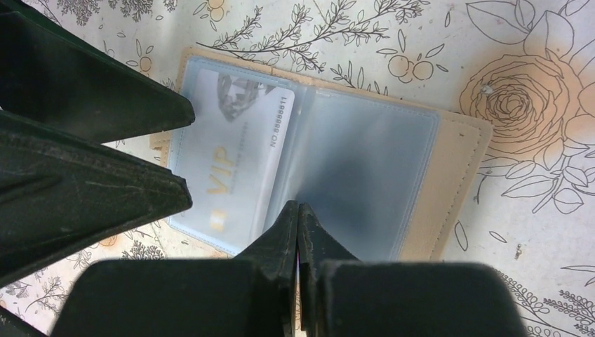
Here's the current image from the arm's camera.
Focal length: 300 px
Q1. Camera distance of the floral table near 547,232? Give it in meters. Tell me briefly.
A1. 0.119 meters.

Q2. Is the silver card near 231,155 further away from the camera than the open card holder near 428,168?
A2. Yes.

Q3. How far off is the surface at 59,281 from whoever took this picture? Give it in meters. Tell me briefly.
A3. Somewhere near 0.241 meters.

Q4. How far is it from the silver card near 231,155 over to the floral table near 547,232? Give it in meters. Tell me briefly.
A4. 0.143 meters or so.

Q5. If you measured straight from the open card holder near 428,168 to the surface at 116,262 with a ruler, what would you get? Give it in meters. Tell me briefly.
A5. Best guess: 0.124 meters.

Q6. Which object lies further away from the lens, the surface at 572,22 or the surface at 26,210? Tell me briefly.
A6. The farther one is the surface at 572,22.

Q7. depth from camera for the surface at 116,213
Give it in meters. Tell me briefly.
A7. It's roughly 0.093 meters from the lens.

